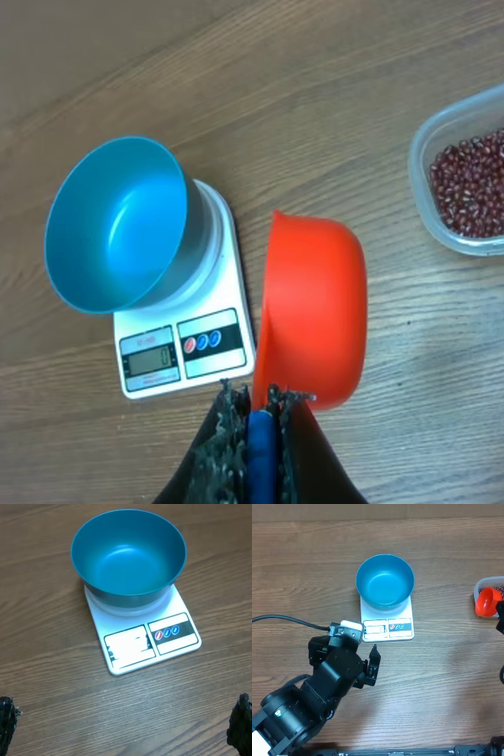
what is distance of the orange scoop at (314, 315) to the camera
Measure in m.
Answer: Roughly 0.111 m.
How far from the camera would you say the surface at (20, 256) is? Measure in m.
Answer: About 0.625 m from the camera.
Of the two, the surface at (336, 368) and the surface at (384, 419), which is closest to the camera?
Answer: the surface at (336, 368)
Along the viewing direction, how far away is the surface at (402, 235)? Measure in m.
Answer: The camera is 0.398 m from the surface at (402, 235).
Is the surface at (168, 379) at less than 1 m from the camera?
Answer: yep
